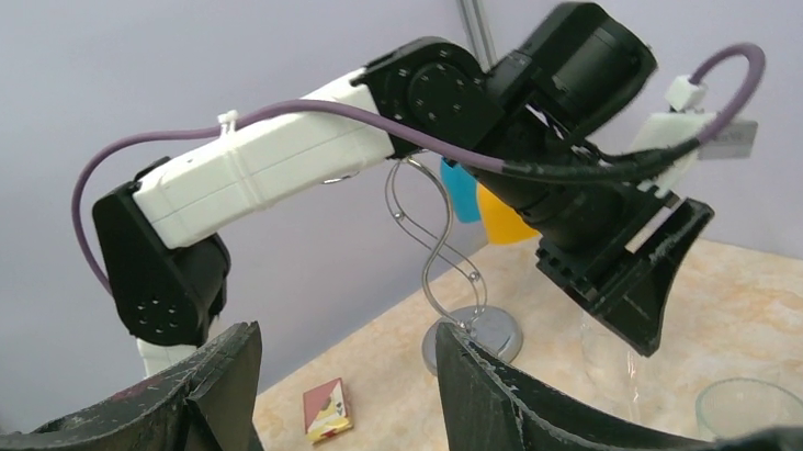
Q: Which way should I jog the tool to line it up with the yellow plastic cup, left or right?
A. left
B. right
A: B. right
Q: fingertips to the yellow plastic cup, forward component along the approach axis only?
A. 56 cm
B. 10 cm
C. 31 cm
D. 17 cm
A: C. 31 cm
